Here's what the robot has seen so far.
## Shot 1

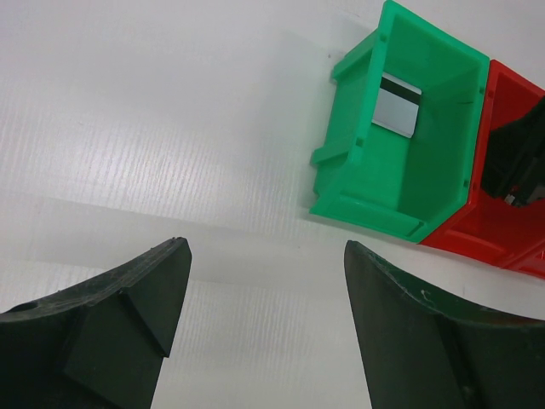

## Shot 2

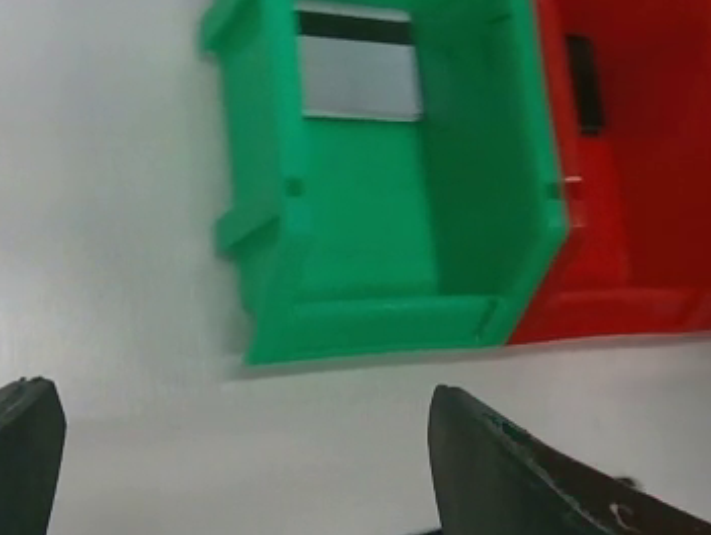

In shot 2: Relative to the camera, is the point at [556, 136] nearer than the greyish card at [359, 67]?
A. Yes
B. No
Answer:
A
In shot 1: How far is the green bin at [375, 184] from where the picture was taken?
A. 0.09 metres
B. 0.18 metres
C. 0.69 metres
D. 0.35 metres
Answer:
D
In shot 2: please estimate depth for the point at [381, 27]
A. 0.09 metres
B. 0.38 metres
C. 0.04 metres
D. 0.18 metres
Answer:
B
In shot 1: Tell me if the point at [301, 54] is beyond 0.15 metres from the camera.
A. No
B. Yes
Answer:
B
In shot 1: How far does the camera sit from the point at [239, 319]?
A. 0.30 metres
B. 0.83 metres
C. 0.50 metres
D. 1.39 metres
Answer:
A
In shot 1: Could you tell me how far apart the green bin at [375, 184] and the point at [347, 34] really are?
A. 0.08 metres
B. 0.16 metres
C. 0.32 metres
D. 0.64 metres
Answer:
B
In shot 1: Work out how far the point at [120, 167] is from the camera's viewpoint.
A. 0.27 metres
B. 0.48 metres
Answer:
A
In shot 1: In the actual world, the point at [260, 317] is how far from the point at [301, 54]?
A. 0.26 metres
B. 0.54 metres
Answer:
A
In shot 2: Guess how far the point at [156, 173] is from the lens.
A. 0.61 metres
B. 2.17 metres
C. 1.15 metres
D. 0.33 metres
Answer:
D
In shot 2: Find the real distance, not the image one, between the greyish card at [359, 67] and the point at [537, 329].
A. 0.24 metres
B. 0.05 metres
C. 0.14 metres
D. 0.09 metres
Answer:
C
